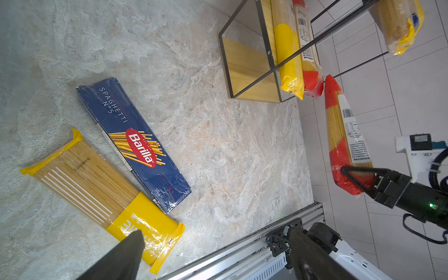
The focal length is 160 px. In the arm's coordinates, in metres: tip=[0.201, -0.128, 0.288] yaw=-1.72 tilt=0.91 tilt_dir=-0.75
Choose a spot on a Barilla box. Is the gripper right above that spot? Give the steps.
Barilla box: pixel (122, 124)
Going straight down, the gripper lands at: (138, 202)
Gap right in the image ≈ -0.044 m
Gap up in the image ≈ 0.134 m
Image right, in the arm's axes = (cos(yaw), sin(yaw)) = (cos(-1.72), sin(-1.72)) = (-0.149, -0.989)
Image up, in the arm's axes = (-sin(yaw), cos(yaw)) = (0.989, -0.149)
Move = gap right × image right + gap up × image up = -0.044 × (-0.149, -0.989) + 0.134 × (0.989, -0.149) = (0.139, 0.024) m
Target = tip + move = (0.201, -0.128) + (0.139, 0.024) = (0.340, -0.104) m
Distance to move = √(0.139² + 0.024²) = 0.141 m
Lined up (within 0.02 m)? 0.141 ≥ 0.02, so no
